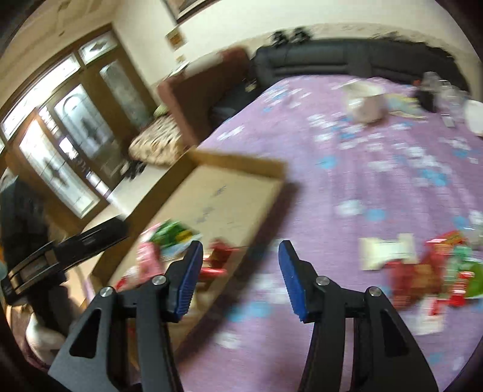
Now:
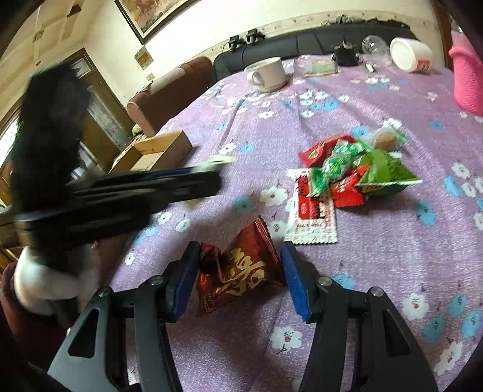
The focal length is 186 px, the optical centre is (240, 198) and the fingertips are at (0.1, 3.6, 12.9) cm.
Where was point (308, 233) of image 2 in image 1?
[428, 327]
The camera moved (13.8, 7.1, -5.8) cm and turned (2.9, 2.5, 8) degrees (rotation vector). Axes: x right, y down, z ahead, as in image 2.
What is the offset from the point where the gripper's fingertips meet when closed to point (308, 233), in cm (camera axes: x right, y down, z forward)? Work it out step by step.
In image 1: (428, 327)
Lens distortion: too large to triangulate
Depth by eye ≈ 12.6 cm
Right of the camera ≈ 5.0 cm
Down from the camera ≈ 2.5 cm
Offset = (right, down, depth) - fingertips = (5.0, 2.5, 12.6) - (0.1, 3.6, 12.9) = (4.9, -1.1, -0.3) cm
Between the fingers? maybe
